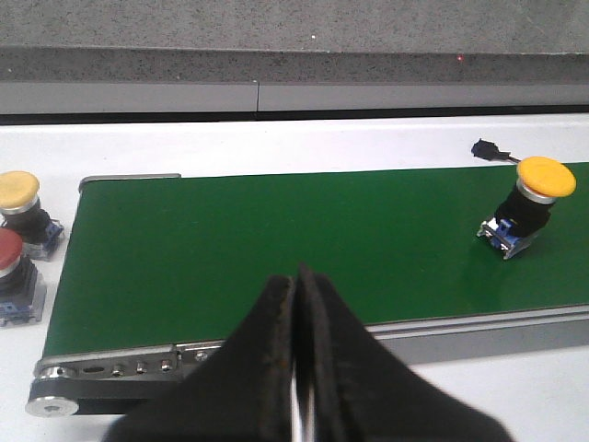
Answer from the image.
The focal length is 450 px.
Between the spot at x=271, y=84 and the spot at x=37, y=221, the more distant from the lens is the spot at x=271, y=84.
As far as I can tell, the spot at x=469, y=132 is 0.580 m from the camera.
The actual distance between the spot at x=469, y=132 and the spot at x=177, y=141 is close to 0.364 m.
